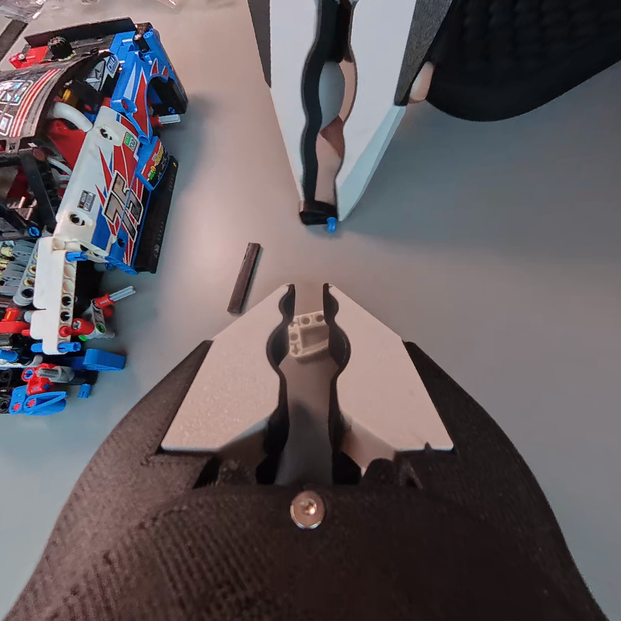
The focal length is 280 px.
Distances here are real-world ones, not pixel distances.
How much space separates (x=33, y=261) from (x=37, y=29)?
1.214 ft

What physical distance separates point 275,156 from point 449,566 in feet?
0.766

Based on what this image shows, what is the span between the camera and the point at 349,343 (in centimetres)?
9.5

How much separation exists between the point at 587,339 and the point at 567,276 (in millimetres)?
35

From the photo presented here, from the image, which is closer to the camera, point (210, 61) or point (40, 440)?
point (40, 440)

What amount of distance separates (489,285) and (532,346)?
0.122ft

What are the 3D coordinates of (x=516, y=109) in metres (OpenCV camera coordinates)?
(0.135, -0.132, 0.189)

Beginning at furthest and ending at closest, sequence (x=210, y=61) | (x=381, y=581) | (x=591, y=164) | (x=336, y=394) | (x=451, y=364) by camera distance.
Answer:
1. (x=210, y=61)
2. (x=591, y=164)
3. (x=451, y=364)
4. (x=336, y=394)
5. (x=381, y=581)

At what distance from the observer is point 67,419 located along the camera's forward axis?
6.42 inches

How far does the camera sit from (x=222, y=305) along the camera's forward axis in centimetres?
17.6

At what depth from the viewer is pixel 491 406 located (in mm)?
137

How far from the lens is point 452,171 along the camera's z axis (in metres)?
0.186

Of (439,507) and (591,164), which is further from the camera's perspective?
(591,164)

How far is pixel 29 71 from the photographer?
0.568 feet

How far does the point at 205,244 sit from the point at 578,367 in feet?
0.724

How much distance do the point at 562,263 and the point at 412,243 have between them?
0.079 metres

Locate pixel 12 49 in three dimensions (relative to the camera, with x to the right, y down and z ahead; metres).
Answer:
(-0.334, -0.293, 0.322)

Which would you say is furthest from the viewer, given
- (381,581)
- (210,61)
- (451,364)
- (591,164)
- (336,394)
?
(210,61)

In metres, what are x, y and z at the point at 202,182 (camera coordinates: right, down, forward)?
(-0.081, -0.096, 0.214)

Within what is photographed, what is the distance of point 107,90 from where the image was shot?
0.608 ft

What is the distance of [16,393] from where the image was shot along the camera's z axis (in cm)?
14.7

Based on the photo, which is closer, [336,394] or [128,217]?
[336,394]

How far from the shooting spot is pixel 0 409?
144mm
